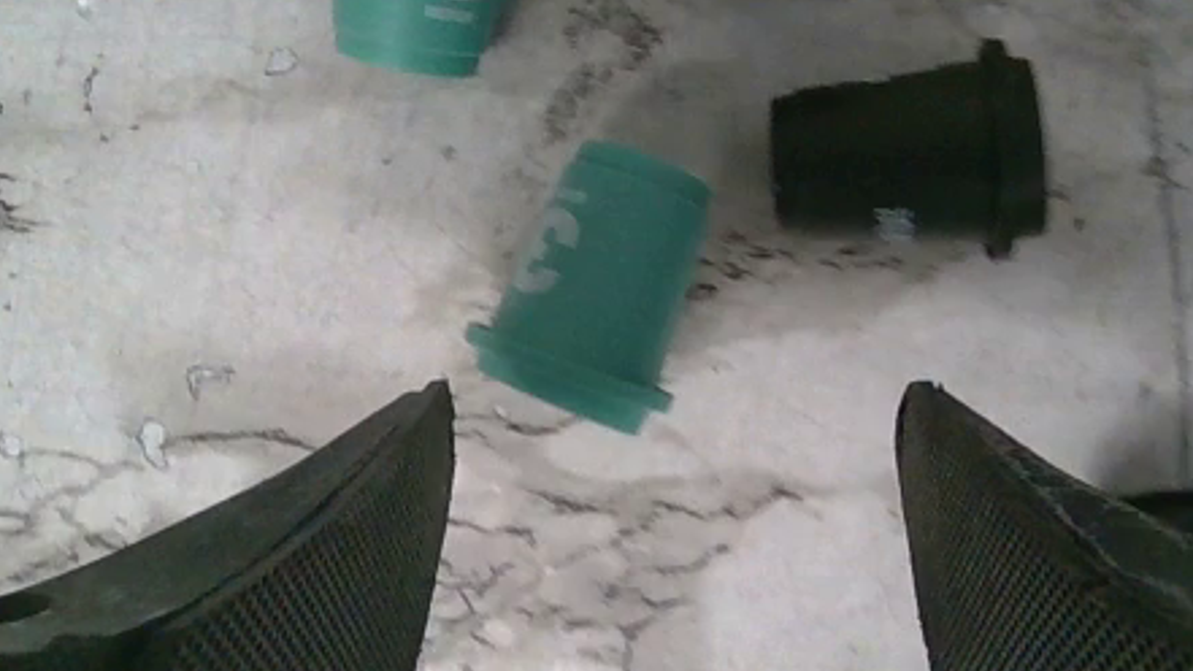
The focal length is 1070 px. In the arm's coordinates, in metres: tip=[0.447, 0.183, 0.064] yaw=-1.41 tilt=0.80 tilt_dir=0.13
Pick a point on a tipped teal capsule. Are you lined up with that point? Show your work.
Tipped teal capsule: at (599, 285)
Where the gripper would land if lowered straight down: (652, 393)
Offset right in the picture ~ -0.008 m
Offset up in the picture ~ 0.018 m
Picture right, in the arm's axes = (cos(yaw), sin(yaw)) = (cos(-1.41), sin(-1.41)) = (0.160, -0.987)
Picture up, in the arm's axes = (-sin(yaw), cos(yaw)) = (0.987, 0.160)
Move = offset right * picture right + offset up * picture up = -0.008 * (0.160, -0.987) + 0.018 * (0.987, 0.160) = (0.016, 0.011) m
Target = tip + move = (0.447, 0.183) + (0.016, 0.011) = (0.463, 0.194) m
Length of the move = sqrt(0.016**2 + 0.011**2) = 0.019 m
Lined up (within 0.02 m)? 0.019 < 0.02, so yes
